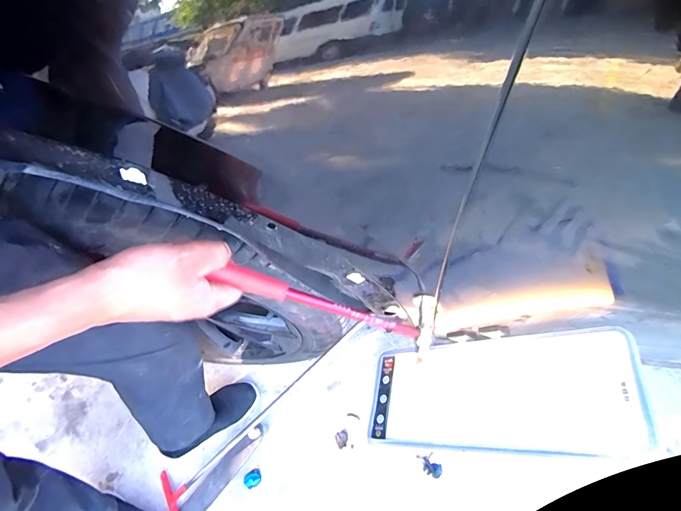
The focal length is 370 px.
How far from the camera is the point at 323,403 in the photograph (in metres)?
0.994

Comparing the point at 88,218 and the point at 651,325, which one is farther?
the point at 651,325

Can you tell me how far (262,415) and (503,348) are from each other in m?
0.599

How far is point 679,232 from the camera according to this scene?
0.331 metres

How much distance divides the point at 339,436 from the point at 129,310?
0.801 m

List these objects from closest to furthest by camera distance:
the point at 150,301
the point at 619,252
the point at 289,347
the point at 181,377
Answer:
the point at 150,301 → the point at 619,252 → the point at 181,377 → the point at 289,347

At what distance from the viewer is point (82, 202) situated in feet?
1.447

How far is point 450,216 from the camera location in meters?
0.334

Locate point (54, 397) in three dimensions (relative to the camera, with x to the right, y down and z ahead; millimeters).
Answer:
(-757, 377, 989)

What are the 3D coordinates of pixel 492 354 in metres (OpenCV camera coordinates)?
(0.257, 0.168, 0.631)

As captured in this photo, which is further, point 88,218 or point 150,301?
point 88,218

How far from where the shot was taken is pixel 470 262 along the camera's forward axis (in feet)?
1.325

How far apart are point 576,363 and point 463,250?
30.8 centimetres

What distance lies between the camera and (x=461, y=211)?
1.068ft

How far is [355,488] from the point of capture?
923 mm

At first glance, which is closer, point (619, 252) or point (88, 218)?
point (619, 252)

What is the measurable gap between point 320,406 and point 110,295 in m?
0.808

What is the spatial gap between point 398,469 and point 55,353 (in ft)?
2.673

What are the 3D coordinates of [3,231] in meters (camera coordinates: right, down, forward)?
(-0.335, -0.024, 0.371)

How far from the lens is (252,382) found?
3.282 ft

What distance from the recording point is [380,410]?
2.196 feet

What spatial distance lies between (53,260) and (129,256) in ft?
0.617

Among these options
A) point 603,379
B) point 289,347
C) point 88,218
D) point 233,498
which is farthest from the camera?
point 233,498
